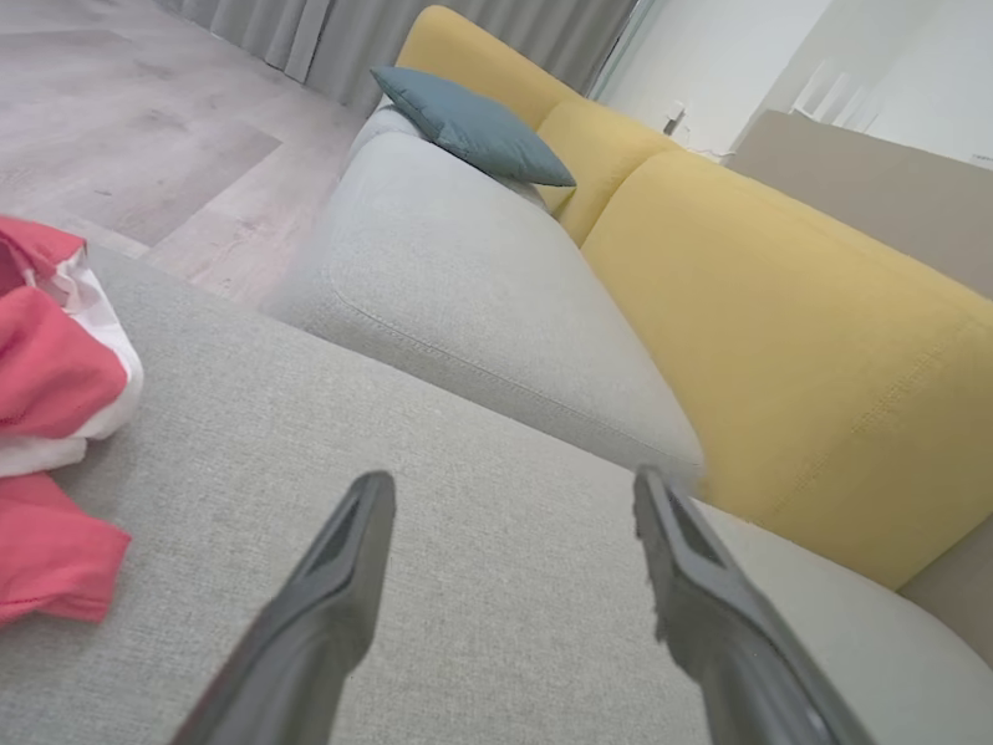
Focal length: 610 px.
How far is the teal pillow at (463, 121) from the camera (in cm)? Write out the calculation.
Real size ≈ 66.3 cm
Endpoints: (371, 70), (574, 183)
Size in pixels = √((574 − 371)² + (183 − 70)²) = 232 px
Depth = focal length × real size ÷ size in pixels = 610 × 66.3 ÷ 232 = 174.3 cm
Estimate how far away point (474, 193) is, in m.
1.201
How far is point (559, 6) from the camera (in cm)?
323.3
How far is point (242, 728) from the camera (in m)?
0.061
